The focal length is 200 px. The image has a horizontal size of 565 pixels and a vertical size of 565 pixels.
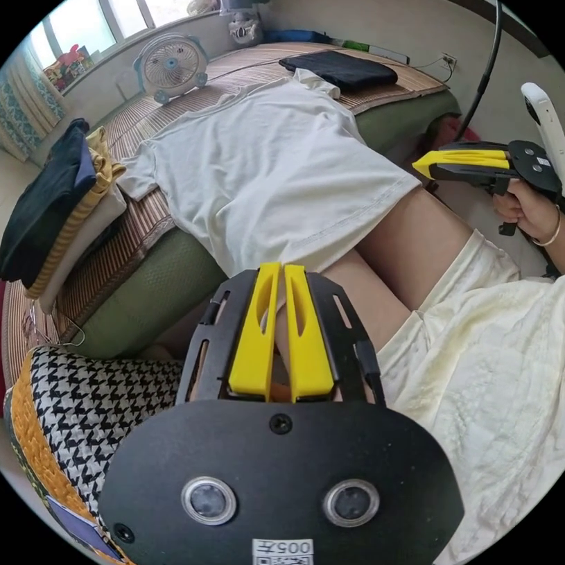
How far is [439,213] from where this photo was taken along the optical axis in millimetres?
246

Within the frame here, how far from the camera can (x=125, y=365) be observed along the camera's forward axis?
1.260 feet

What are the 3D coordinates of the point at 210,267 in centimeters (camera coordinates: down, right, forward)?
(-3.1, -15.7, 40.8)

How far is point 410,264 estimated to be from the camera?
0.27 meters

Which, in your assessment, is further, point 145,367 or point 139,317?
point 145,367

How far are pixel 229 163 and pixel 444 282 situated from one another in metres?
0.50

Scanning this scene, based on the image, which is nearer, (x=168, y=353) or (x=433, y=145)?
(x=168, y=353)

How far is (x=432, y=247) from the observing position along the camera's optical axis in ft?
0.81

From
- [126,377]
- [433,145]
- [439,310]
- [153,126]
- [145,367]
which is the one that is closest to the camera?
[439,310]

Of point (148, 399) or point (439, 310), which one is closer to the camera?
point (439, 310)

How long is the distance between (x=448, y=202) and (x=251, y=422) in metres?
1.60

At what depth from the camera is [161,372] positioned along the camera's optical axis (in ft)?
1.57

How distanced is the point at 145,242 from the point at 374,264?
457 millimetres

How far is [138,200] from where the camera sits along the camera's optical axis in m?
0.38

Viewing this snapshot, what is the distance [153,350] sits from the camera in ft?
1.84

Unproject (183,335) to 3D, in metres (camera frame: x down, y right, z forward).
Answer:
(0.194, -0.362, 0.649)

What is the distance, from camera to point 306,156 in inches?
12.97

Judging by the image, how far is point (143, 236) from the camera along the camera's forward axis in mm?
362

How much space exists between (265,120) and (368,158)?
0.35m

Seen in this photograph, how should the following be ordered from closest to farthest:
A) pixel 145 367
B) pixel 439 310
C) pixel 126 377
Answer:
pixel 439 310 < pixel 126 377 < pixel 145 367

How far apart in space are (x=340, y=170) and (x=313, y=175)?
0.157 feet

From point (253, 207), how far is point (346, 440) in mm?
330

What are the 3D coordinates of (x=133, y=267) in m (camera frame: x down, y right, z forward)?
(-0.031, -0.331, 0.359)
